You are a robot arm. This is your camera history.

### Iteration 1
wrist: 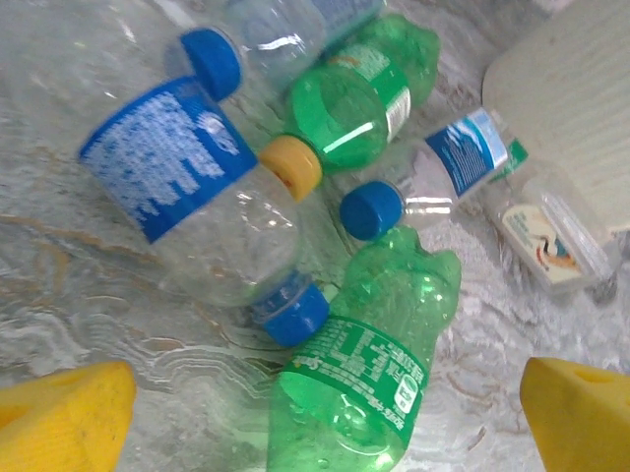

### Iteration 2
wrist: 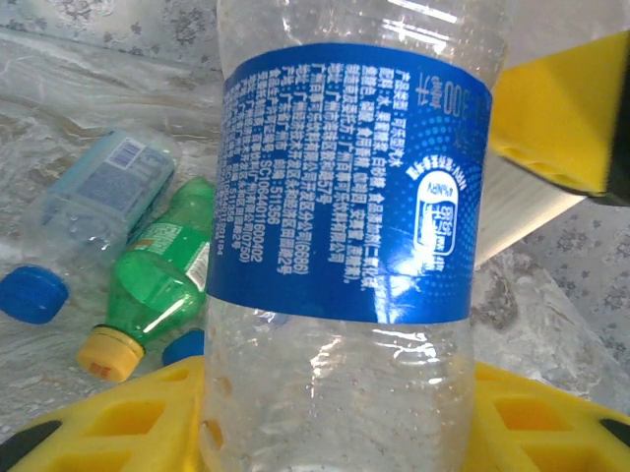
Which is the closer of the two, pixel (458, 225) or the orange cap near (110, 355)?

pixel (458, 225)

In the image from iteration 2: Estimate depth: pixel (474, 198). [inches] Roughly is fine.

3

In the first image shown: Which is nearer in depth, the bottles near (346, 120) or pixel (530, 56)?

bottles near (346, 120)

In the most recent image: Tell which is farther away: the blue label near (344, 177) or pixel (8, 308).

pixel (8, 308)

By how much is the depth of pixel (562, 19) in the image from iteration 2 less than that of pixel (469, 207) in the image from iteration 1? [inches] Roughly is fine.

3

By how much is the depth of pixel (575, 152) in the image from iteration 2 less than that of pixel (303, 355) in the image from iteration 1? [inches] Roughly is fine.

1

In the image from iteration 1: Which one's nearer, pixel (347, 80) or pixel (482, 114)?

pixel (347, 80)

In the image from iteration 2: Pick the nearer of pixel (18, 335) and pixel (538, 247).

pixel (18, 335)

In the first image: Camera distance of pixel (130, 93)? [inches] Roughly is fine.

5

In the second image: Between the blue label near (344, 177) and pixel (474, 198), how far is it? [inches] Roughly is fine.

1

